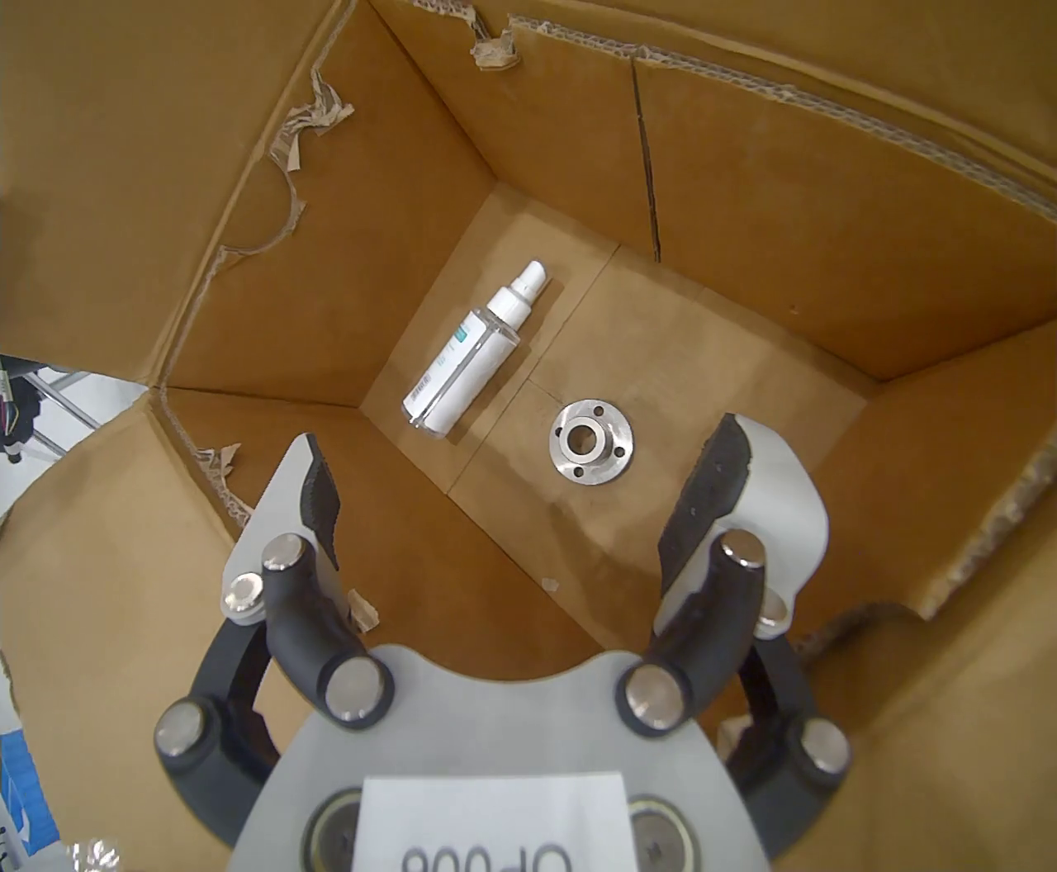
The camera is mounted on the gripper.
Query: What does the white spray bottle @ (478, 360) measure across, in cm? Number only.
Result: 3.8
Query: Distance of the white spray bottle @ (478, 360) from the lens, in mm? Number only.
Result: 261
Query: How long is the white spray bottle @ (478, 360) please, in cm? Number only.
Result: 13.8
